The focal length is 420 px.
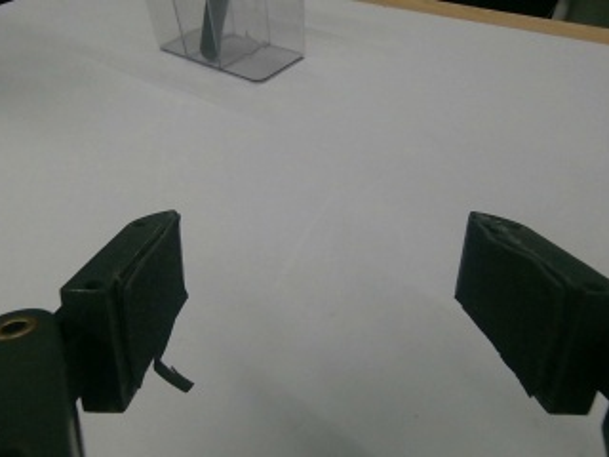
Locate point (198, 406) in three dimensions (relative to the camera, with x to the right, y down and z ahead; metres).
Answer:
(-0.038, 0.064, 0.147)

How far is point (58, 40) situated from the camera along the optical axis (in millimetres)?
388

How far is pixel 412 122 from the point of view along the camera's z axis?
0.265m

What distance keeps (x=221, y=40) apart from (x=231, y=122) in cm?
7.6

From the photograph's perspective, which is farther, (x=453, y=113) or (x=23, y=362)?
(x=453, y=113)

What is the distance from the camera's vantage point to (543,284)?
2.89 inches

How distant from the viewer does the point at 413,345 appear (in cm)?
16.0

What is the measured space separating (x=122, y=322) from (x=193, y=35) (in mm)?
308

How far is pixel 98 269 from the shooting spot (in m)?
0.071

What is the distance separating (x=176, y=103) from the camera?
0.973ft

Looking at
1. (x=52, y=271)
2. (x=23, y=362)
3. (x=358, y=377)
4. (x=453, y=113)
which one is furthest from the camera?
(x=453, y=113)

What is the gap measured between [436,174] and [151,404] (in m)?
0.178

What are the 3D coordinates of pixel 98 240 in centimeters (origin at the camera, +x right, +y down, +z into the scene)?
(-10.5, 0.6, 20.5)

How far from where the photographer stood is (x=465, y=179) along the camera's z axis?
0.738 ft

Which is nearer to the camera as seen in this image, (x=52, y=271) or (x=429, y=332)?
(x=429, y=332)

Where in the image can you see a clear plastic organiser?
(233, 31)

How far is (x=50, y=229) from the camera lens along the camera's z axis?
0.697ft

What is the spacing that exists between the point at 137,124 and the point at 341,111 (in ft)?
0.457
